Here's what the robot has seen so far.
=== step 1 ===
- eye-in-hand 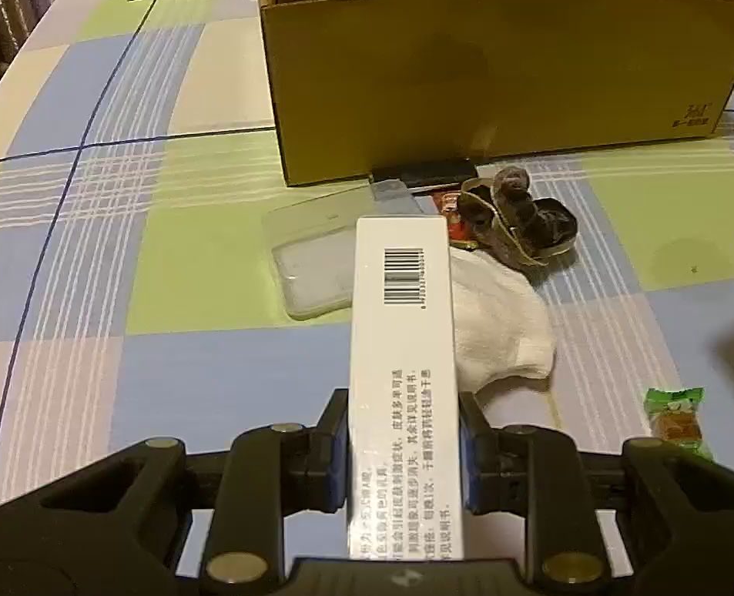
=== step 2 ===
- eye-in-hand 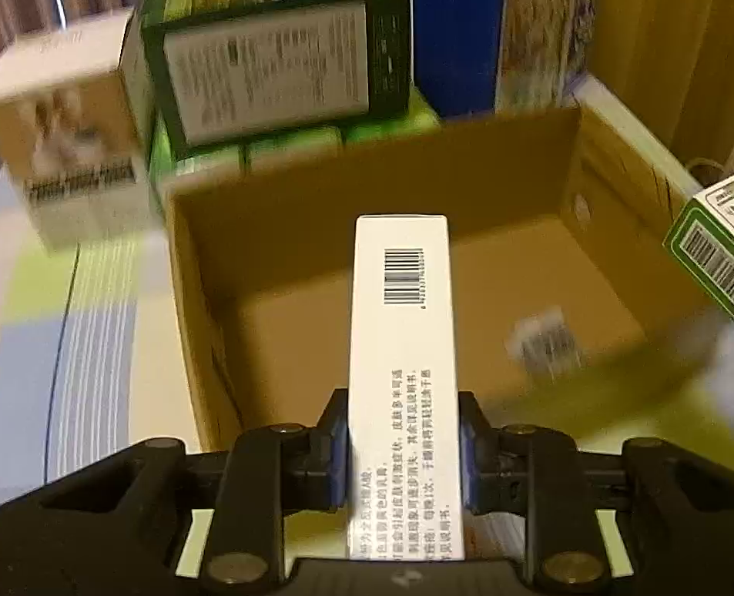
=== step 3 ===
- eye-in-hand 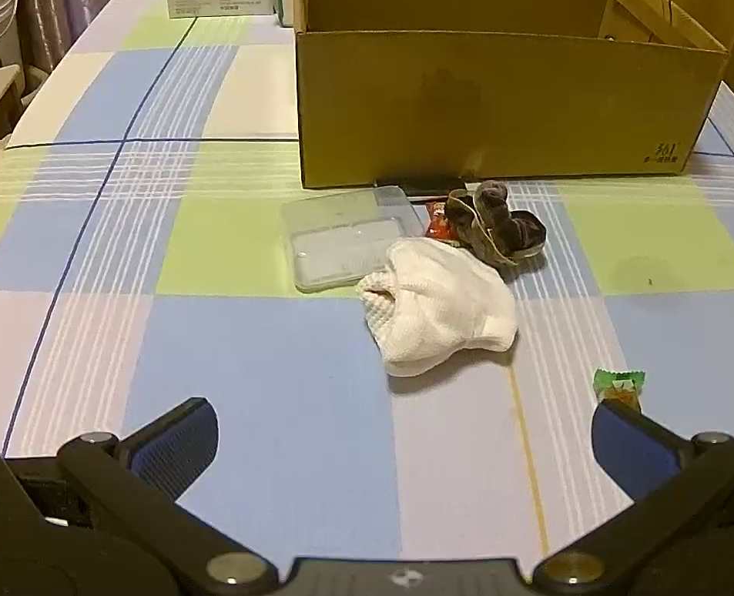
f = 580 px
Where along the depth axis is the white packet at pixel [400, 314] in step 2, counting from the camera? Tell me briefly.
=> Looks like 14.2 cm.
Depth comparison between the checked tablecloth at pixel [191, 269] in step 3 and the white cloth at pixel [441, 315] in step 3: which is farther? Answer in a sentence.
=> That's the checked tablecloth.
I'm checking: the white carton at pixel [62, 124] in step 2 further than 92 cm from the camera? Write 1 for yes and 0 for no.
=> 0
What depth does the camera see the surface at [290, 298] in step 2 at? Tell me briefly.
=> 46.9 cm.
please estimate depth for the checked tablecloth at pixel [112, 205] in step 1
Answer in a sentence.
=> It's roughly 35.4 cm from the lens.
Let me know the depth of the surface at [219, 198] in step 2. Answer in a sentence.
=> I'd say 38.1 cm.
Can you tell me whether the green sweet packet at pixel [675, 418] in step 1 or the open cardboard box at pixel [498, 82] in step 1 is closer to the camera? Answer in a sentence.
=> That's the green sweet packet.
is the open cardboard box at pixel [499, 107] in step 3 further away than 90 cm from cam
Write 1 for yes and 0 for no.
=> 0
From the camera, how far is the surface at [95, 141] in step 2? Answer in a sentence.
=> The depth is 43.8 cm.
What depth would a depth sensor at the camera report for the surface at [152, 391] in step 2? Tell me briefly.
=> 42.0 cm from the camera.
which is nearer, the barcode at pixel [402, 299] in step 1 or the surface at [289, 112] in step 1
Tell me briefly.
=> The barcode at pixel [402, 299] in step 1, it seems.
